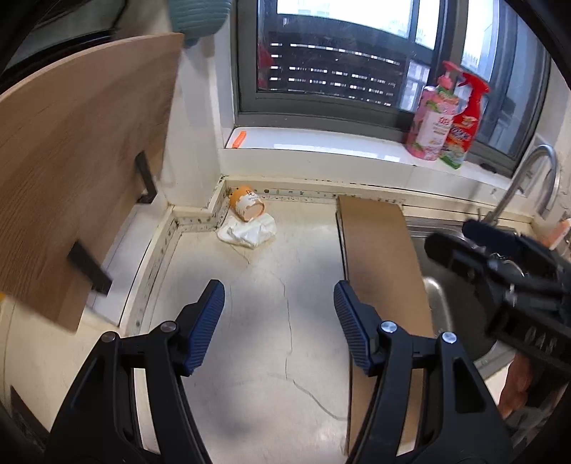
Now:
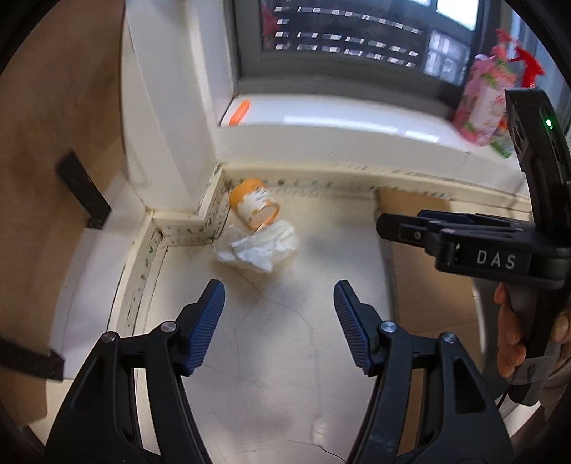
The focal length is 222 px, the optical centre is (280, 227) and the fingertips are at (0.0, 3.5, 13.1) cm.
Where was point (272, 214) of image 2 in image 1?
[259, 211]
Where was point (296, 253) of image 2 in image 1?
[275, 236]
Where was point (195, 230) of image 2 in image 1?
[204, 220]
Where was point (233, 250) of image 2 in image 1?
[231, 232]
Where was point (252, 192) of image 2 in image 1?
[246, 194]
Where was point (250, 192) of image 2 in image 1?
[245, 194]
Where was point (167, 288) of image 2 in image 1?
[180, 261]
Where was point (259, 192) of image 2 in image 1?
[251, 194]
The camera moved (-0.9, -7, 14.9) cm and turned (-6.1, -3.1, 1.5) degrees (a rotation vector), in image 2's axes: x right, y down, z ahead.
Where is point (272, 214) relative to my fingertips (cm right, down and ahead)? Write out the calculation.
Match in image 1: (259, 211)
Lens distortion: small
Corrected for the turn = (259, 211) rotated by (6.1, 3.1, -1.5) degrees = (270, 187)
Disparity in y = 187 - 214 = -27 px
Pixels from centre = 187 - 227 = -40 px
Depth = (focal length * move down - pixels from centre * move ahead) / disparity = (222 * (-7) - (-40) * 14.9) / (-27) = (-1554 - (-596)) / (-27) = -958 / (-27) = 35.5 cm
Right of the camera = (x - centre x) * depth / focal length = (272 - 280) * 35.5 / 222 = -1.3 cm
Down from the camera = (y - centre y) * depth / focal length = (214 - 227) * 35.5 / 222 = -2.1 cm
Offset = (right, down, depth) - fingertips = (-1.3, -2.1, 35.5) - (0.0, 3.5, 13.1) = (-1.3, -5.6, 22.4) cm
Is that point where the fingertips would close? no
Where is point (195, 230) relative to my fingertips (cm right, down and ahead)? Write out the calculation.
Match in image 1: (204, 220)
Lens distortion: small
Corrected for the turn = (204, 220) rotated by (6.1, 3.1, -1.5) degrees = (216, 198)
Disparity in y = 198 - 230 = -32 px
Pixels from centre = 198 - 227 = -29 px
Depth = (focal length * move down - pixels from centre * move ahead) / disparity = (222 * (-7) - (-29) * 14.9) / (-32) = (-1554 - (-432.1)) / (-32) = -1121.9 / (-32) = 35.1 cm
Right of the camera ≈ -14.1 cm
Down from the camera ≈ 0.5 cm
Offset = (right, down, depth) - fingertips = (-14.1, 0.5, 35.1) - (0.0, 3.5, 13.1) = (-14.1, -3.0, 22.0) cm
Is that point where the fingertips would close? no
